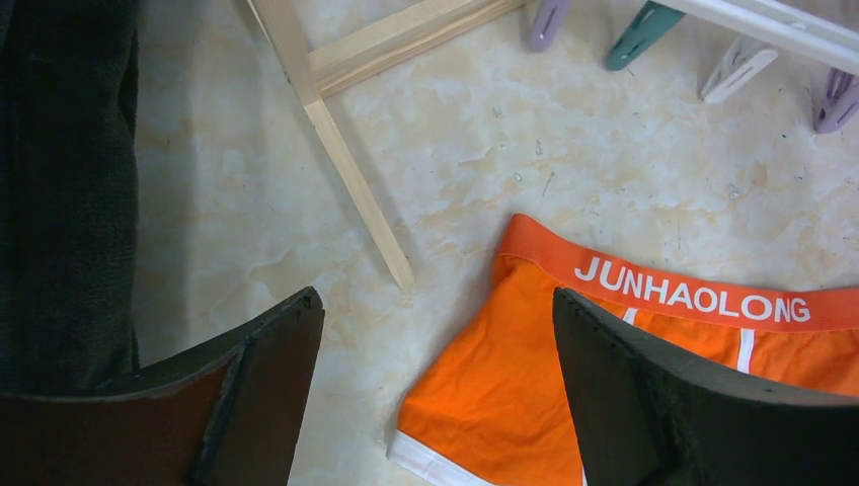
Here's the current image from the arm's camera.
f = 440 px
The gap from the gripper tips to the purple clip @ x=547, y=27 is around 22 centimeters.
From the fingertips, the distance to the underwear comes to 17 centimeters.
